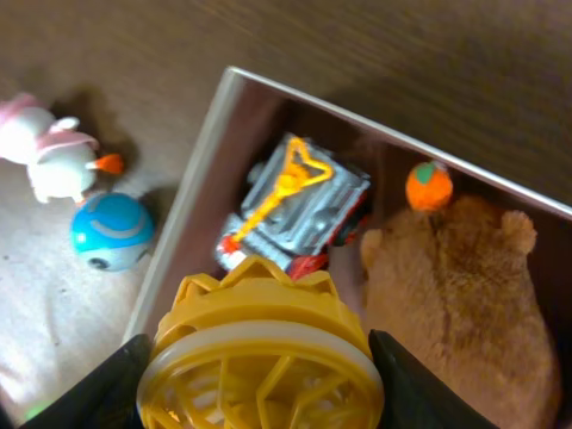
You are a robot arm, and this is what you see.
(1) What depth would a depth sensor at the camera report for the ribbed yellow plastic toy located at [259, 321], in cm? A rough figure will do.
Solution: I'd estimate 8 centimeters.
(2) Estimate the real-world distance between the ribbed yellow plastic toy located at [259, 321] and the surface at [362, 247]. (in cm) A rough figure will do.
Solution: About 13 centimeters, straight-line.
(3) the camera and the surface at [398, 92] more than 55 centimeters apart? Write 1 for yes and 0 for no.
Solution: 0
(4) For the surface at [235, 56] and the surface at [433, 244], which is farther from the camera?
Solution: Probably the surface at [235, 56].
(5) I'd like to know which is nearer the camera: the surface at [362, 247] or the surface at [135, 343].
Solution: It's the surface at [135, 343].
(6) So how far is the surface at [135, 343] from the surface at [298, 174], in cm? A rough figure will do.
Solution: It's about 12 centimeters.
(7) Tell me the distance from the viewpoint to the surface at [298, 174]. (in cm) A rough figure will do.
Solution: It's about 19 centimeters away.
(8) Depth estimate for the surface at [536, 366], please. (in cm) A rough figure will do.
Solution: It's about 16 centimeters away.
